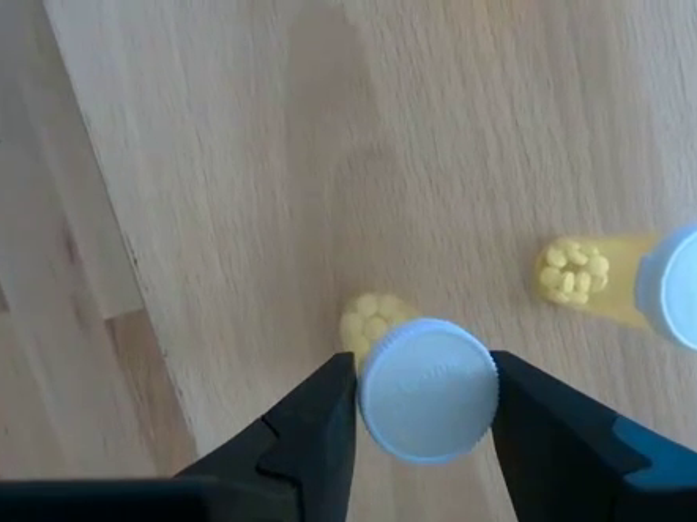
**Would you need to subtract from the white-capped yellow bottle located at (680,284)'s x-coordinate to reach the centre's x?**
yes

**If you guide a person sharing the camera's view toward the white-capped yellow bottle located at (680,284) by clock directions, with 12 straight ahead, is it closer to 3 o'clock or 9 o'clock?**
3 o'clock

